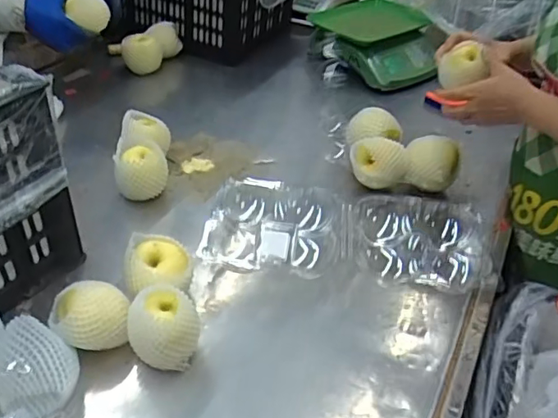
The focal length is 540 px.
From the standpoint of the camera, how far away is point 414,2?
1544 millimetres

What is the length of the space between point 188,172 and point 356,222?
0.35 m

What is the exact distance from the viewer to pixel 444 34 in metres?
1.44

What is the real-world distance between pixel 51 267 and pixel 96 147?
38.4cm

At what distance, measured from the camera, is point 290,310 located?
2.554 ft

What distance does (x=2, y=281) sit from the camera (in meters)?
0.71

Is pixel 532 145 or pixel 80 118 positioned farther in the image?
pixel 80 118

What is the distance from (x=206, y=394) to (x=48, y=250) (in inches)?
12.37

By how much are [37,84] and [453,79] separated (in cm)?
60.3

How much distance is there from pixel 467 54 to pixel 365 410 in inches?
24.46

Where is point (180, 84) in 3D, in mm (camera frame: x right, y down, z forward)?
(-268, -342, 1478)

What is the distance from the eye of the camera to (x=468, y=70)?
33.56 inches

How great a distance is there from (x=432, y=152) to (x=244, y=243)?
14.98 inches

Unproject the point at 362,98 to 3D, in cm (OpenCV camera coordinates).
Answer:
(19.6, -25.9, 127.6)

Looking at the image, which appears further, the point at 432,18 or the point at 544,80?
the point at 432,18

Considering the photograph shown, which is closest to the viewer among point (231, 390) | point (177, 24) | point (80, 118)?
point (231, 390)

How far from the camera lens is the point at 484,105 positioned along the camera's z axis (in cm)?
82.2

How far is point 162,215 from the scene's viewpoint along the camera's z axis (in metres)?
0.93

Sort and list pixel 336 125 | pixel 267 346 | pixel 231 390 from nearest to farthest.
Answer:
pixel 231 390 < pixel 267 346 < pixel 336 125

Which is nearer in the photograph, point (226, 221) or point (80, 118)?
point (226, 221)

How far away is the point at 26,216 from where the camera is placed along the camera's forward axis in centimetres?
68.6

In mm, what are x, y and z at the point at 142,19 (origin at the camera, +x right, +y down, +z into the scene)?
(-373, -518, 1473)

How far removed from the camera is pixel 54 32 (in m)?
1.11
